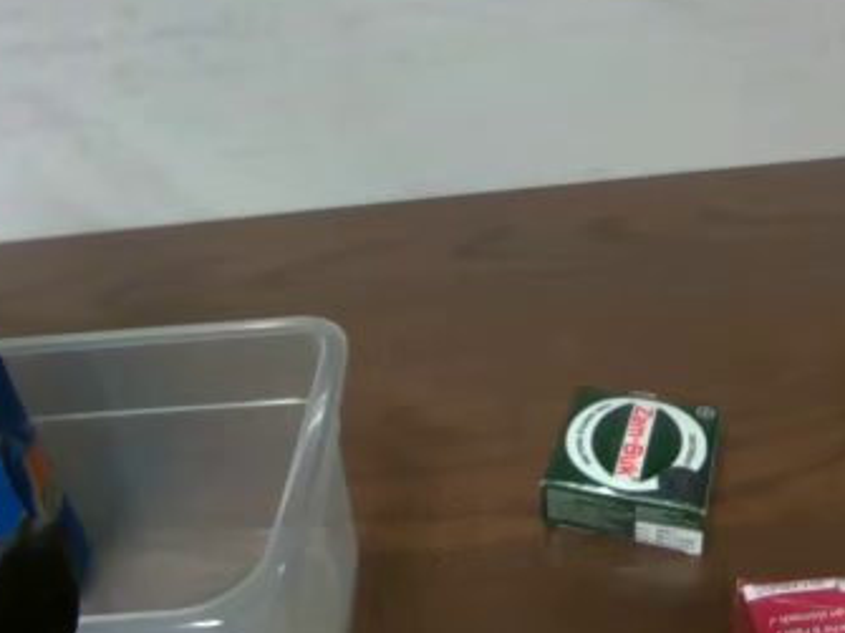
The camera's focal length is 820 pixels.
* **the small green box breadth:** 2.3in
* **viewer distance to the small green box:** 12.6in
